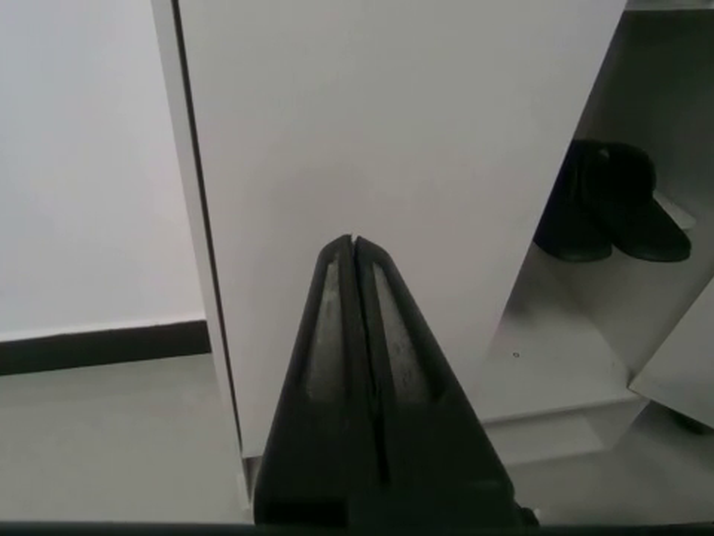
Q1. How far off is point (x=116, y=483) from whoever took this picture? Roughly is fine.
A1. 27 inches

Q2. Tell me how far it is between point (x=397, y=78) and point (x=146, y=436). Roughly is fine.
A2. 27 inches

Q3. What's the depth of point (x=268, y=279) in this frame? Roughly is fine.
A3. 15 inches

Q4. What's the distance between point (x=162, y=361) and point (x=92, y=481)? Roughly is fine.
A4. 9 inches

